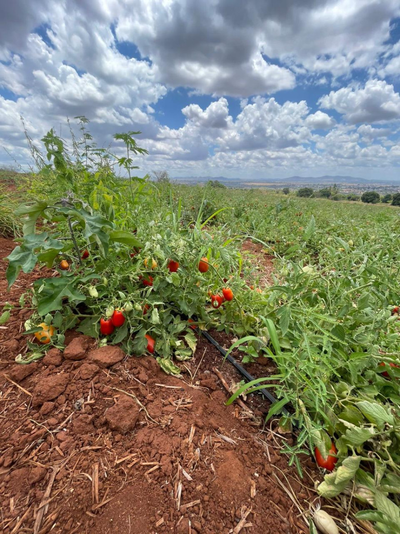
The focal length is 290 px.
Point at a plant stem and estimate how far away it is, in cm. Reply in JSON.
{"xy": [74, 241], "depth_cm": 86.4}
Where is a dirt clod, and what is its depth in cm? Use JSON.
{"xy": [122, 414], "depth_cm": 74.2}
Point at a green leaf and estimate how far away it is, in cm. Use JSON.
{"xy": [56, 293], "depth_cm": 81.6}
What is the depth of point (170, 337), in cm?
98.6
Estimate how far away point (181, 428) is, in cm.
76.1
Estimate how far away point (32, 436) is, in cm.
68.0
